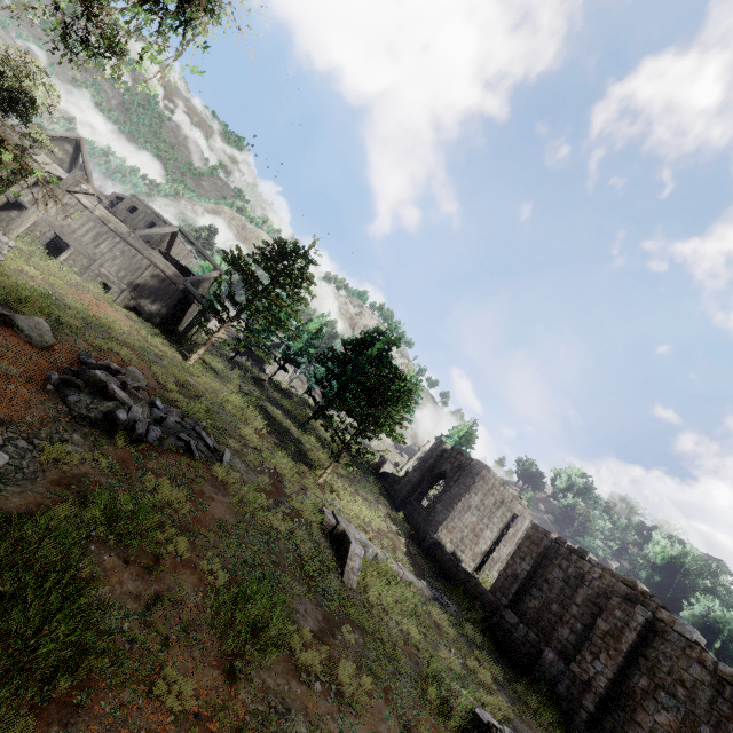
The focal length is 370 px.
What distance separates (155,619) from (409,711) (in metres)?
6.67

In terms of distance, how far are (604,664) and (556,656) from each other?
1.89 meters

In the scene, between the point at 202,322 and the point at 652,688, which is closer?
the point at 652,688

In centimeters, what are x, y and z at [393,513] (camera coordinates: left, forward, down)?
(-173, 2358, 947)

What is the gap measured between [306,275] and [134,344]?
10.9 meters

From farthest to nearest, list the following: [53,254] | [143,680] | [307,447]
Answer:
1. [53,254]
2. [307,447]
3. [143,680]

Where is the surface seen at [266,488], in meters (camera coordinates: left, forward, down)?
(3.78, 13.84, 4.60)

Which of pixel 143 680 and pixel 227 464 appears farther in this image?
pixel 227 464

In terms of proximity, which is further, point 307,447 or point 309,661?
point 307,447

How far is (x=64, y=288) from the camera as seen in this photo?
17891 mm

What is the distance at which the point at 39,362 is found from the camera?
404 inches

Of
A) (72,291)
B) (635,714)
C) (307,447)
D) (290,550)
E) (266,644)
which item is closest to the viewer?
(266,644)

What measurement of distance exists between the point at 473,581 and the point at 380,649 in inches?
463

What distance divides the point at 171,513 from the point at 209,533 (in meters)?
1.10

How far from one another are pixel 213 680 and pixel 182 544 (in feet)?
9.43

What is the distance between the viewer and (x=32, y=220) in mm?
13719

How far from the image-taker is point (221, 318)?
917 inches

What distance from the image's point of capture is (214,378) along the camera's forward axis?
2369 centimetres

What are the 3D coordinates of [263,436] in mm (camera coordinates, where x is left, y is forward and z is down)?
(5611, 20062, 3856)

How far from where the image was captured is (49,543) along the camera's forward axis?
231 inches

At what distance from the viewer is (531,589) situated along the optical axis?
707 inches

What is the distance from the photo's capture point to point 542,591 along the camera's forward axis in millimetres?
17531

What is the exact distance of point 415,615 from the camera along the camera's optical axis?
45.8 feet
